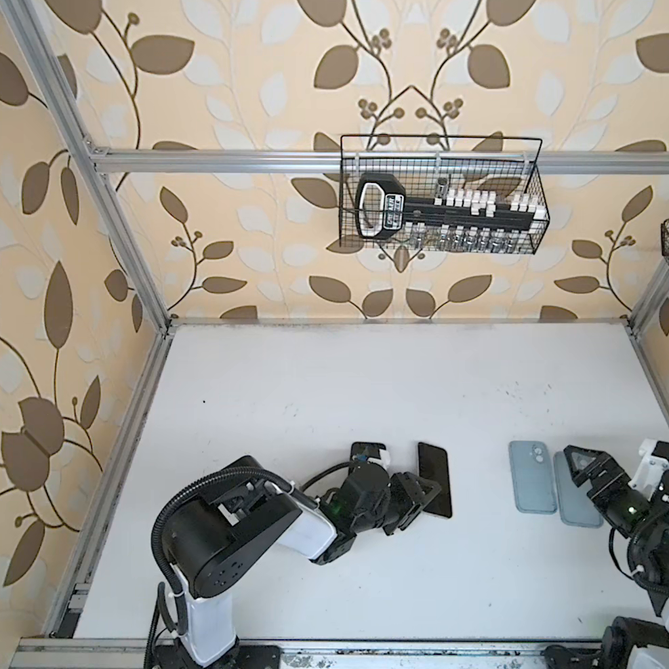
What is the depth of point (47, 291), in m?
0.846
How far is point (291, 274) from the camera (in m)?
1.159
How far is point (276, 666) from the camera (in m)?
0.759
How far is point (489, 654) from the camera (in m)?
0.782
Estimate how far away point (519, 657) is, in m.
0.774
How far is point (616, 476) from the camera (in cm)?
72.6
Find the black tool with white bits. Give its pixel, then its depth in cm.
(456, 217), 84.0 cm
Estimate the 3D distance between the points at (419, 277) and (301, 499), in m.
0.701
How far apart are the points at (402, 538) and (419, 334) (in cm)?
51.4
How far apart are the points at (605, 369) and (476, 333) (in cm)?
30.3
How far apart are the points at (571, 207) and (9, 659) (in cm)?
126.7
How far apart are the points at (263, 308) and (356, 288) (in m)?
0.241
